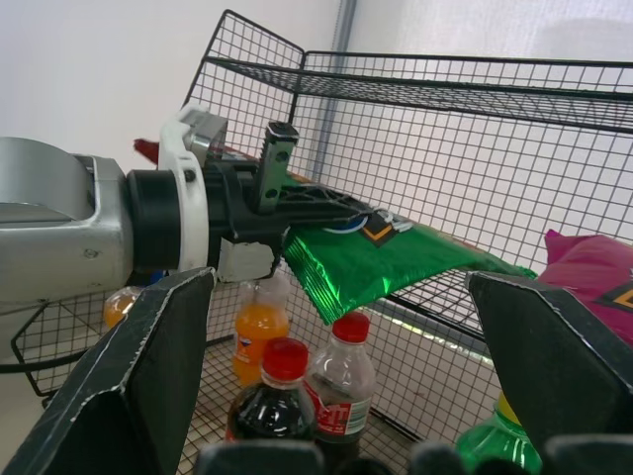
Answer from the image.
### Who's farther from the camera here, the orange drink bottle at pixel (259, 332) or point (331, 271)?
orange drink bottle at pixel (259, 332)

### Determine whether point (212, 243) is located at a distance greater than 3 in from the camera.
yes

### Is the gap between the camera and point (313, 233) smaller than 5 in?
no

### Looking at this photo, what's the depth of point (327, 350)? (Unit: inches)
12.4

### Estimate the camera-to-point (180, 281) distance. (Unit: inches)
3.3

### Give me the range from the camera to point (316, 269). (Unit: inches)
7.3

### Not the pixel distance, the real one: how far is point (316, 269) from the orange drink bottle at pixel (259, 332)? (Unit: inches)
8.7

